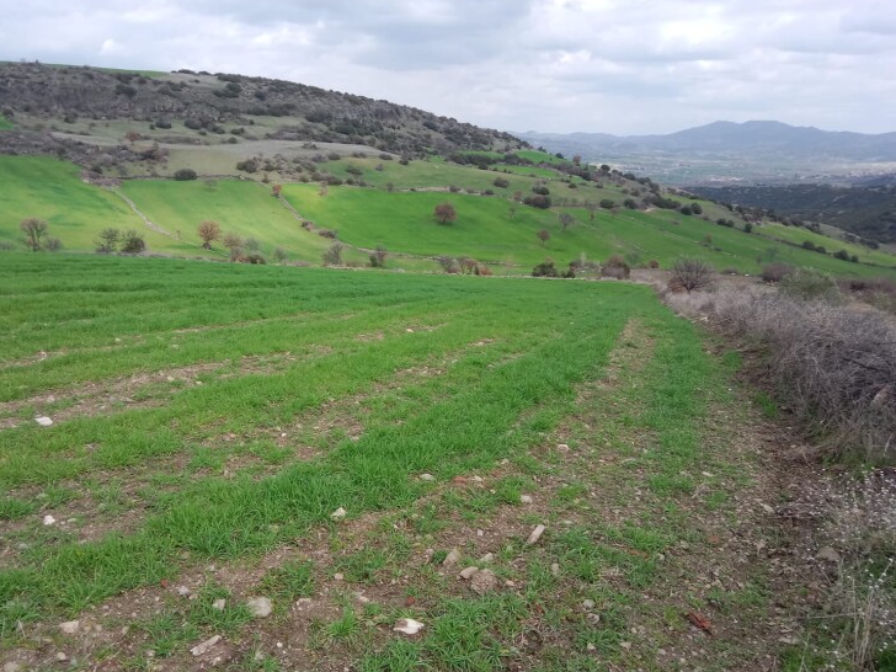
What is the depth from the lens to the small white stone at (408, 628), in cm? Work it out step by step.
Edge pixels: (397, 622), (421, 630)
Physical size parallel to the image plane ≈ 21.1 cm
Size in pixels = √((421 − 397)² + (630 − 622)²) = 25 px
Focal length ≈ 530 px
Distance = focal length × physical size ÷ size in pixels = 530 × 21.1 ÷ 25 = 447.3 cm
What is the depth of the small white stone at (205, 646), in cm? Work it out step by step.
Edge pixels: (191, 653), (221, 637)
Physical size parallel to the image plane ≈ 26.6 cm
Size in pixels = √((221 − 191)² + (653 − 637)²) = 34 px
Distance = focal length × physical size ÷ size in pixels = 530 × 26.6 ÷ 34 = 414.6 cm
